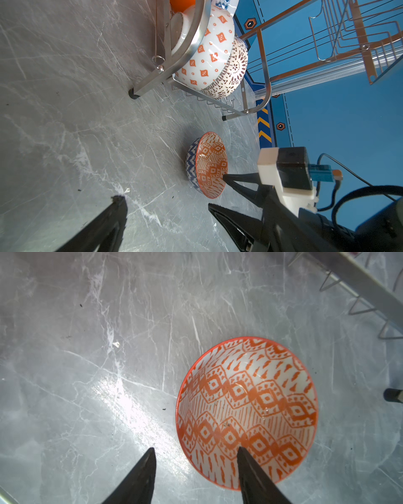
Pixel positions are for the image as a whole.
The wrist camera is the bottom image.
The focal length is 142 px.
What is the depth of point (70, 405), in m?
0.160
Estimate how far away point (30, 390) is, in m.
0.157
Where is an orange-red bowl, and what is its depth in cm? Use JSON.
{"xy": [246, 413], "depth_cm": 15.7}
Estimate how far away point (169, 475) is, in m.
0.168
